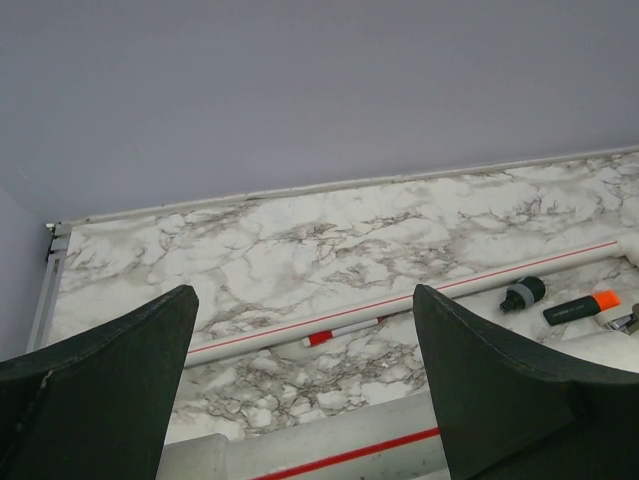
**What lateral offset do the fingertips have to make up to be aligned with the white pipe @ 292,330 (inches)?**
1.4 inches left.

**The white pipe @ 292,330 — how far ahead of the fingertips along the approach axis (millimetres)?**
Approx. 170 millimetres.

